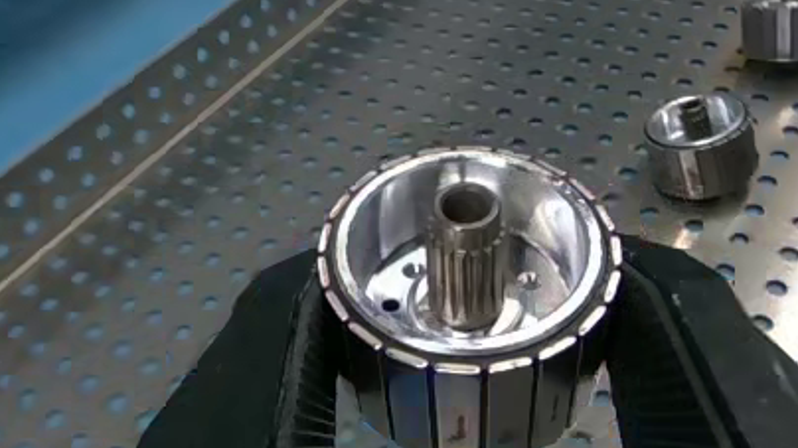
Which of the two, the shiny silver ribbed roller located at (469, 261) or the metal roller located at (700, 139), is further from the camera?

The metal roller

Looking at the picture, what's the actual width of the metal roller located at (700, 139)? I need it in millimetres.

34 millimetres

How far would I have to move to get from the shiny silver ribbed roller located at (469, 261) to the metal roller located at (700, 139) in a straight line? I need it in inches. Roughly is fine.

8 inches

